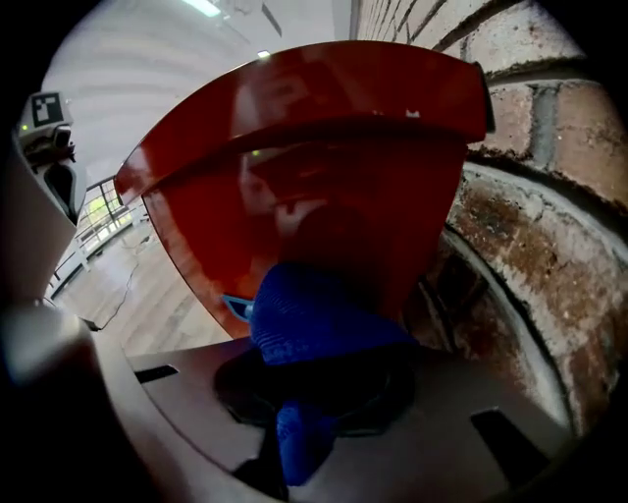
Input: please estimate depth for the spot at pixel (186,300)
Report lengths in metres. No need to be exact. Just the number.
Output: 0.56
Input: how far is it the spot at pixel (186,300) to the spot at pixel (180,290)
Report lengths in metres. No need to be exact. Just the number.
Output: 0.11
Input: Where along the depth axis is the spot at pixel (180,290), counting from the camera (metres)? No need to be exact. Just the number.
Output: 0.60
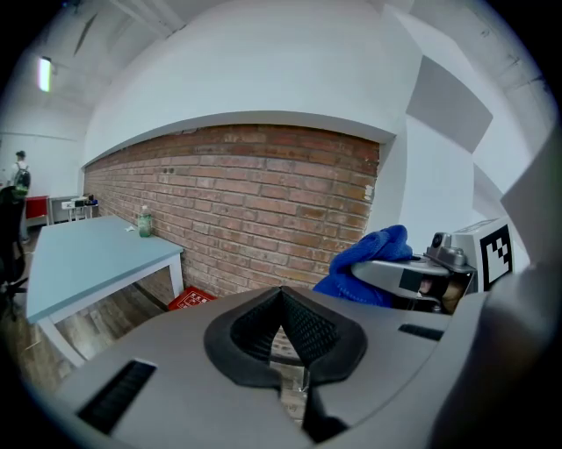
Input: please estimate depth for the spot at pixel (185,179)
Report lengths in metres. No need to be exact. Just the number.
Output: 0.62
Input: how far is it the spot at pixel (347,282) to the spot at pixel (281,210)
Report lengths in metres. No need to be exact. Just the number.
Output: 0.46
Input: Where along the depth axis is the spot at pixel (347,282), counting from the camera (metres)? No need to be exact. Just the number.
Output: 0.13
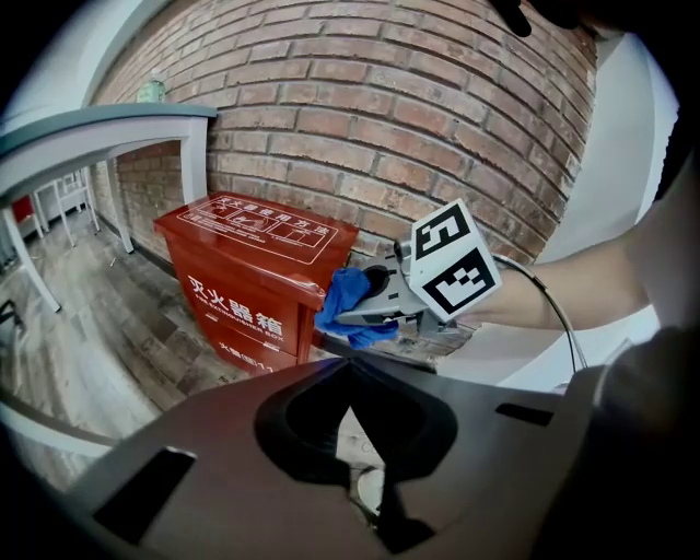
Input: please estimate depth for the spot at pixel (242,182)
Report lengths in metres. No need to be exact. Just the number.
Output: 0.35
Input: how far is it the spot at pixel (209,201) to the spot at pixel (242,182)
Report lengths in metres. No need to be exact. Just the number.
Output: 0.13
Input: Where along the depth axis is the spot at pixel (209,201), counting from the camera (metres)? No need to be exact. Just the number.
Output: 0.27
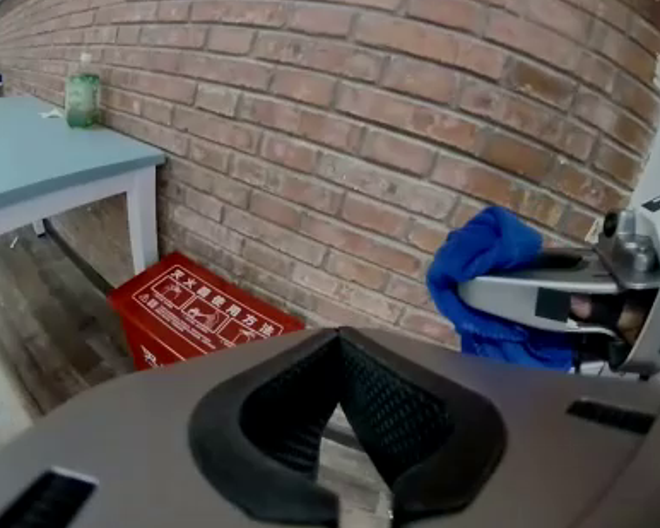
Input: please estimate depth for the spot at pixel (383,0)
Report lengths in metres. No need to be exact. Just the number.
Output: 0.26
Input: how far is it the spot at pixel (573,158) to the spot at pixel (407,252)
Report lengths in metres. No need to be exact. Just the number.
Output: 0.32
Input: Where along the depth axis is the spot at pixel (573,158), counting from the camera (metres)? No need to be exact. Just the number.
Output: 0.29
